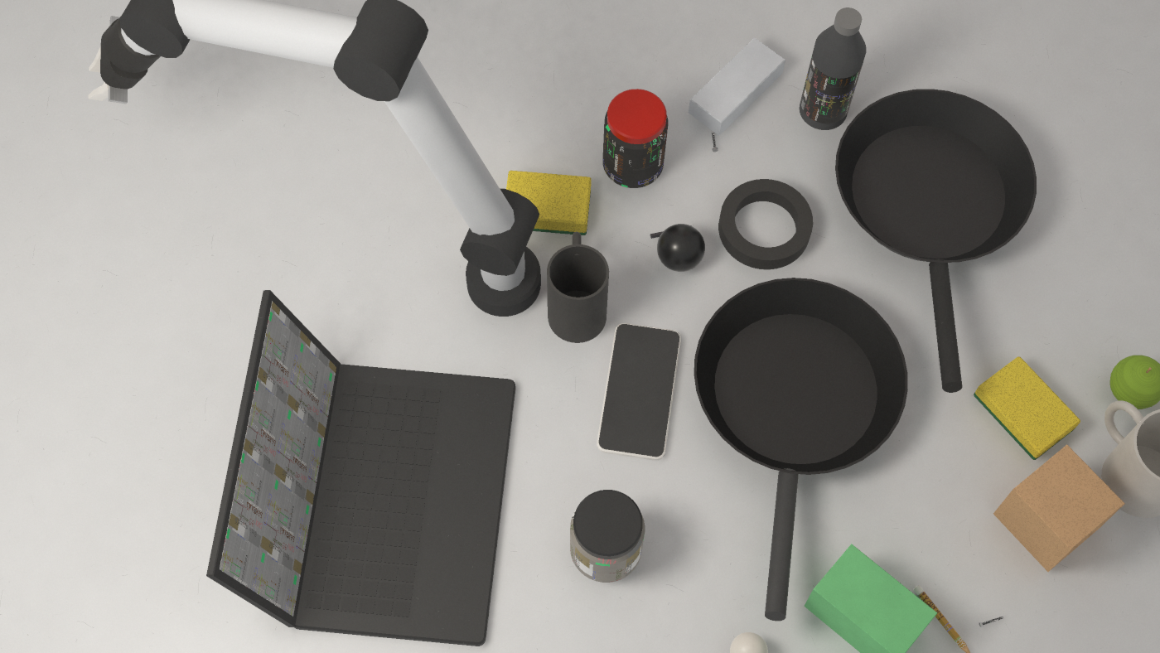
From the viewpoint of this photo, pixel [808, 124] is 6.3 ft away.
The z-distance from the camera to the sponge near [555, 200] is 6.0 ft.
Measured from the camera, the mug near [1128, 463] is 5.4 ft away.
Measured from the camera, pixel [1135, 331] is 5.9 ft away.
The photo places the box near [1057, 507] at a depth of 5.3 ft.
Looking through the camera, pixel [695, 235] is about 5.9 ft away.
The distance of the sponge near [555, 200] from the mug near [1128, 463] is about 2.3 ft.
